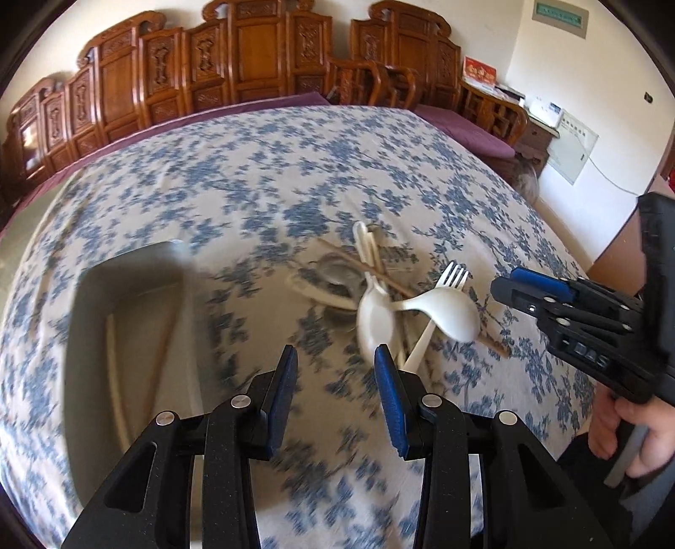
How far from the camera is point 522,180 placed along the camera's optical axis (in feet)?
4.155

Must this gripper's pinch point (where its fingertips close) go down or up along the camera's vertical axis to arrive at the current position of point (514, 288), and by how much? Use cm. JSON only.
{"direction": "up", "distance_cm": 3.4}

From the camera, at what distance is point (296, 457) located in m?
0.145

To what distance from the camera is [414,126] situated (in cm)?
52.7

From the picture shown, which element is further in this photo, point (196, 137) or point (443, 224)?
point (196, 137)

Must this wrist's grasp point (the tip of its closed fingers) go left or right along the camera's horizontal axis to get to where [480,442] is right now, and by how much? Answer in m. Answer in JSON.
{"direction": "right", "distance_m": 0.046}

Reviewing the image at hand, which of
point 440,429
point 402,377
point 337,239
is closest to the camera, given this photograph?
point 440,429

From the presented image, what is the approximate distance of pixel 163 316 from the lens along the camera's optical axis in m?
0.191

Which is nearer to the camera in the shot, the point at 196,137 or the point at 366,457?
the point at 366,457

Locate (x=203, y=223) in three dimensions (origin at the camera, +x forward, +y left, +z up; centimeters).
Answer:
(26.3, 15.3, 7.4)

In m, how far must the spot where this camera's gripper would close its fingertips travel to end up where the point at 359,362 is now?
0.066

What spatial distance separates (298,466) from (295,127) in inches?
21.24

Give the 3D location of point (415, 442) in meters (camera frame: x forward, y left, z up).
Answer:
(0.066, -0.024, -0.047)

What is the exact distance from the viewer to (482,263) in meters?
0.267

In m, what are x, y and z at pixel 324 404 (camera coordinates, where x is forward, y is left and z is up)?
(0.169, 0.009, -0.082)

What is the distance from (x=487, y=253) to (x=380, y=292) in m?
0.171

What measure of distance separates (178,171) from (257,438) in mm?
422

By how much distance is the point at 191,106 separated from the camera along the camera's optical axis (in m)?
0.839

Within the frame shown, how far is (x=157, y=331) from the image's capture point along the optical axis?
0.596 feet

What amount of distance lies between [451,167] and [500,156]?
76.8 centimetres

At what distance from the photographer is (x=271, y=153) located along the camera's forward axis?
37.0 cm

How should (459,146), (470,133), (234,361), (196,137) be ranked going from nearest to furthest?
(234,361) → (196,137) → (459,146) → (470,133)

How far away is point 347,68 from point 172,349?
42.54 inches

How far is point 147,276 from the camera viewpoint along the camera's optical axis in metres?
0.188

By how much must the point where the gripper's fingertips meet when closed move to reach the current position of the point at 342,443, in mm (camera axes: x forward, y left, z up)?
(23, -4, -71)

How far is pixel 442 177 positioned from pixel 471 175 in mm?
85
